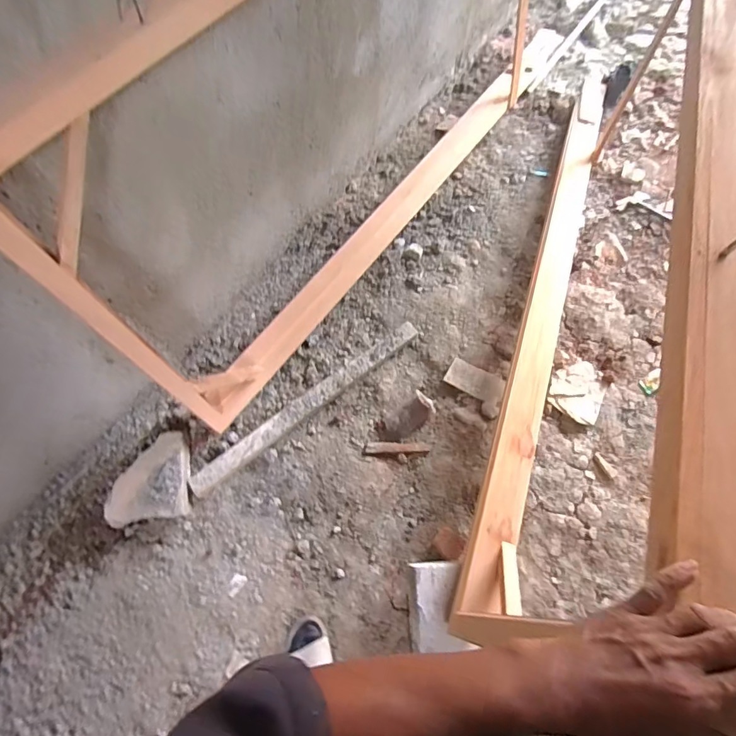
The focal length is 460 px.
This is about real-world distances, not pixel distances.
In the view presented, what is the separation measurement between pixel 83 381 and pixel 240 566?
2.062ft

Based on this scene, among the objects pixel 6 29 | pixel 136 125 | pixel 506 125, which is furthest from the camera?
pixel 506 125

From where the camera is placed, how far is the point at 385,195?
171.0 cm

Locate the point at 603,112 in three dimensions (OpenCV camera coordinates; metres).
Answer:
(0.937, -1.018, 1.823)

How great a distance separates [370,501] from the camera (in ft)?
4.259

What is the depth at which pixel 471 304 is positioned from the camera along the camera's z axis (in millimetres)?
1580

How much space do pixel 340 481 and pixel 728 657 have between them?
3.576 ft

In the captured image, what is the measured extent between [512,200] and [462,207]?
208mm

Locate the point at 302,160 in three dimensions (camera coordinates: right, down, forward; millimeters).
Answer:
(-197, -627, 1381)

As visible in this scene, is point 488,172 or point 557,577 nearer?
point 557,577

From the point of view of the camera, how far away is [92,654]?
1131 millimetres

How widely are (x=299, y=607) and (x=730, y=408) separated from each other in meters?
1.090

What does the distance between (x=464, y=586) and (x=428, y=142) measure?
1587mm

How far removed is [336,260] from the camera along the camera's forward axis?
1.501 m

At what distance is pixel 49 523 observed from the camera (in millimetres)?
1220

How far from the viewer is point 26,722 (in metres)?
1.054

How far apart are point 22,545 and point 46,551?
5.8cm

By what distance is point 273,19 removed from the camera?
1.036 meters

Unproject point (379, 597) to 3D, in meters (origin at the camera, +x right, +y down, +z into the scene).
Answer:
(0.031, 0.601, 1.202)

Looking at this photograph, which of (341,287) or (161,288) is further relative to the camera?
(341,287)

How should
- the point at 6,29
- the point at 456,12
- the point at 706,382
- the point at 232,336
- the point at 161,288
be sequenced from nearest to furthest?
the point at 706,382 < the point at 6,29 < the point at 161,288 < the point at 232,336 < the point at 456,12

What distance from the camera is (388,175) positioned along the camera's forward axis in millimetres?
1738
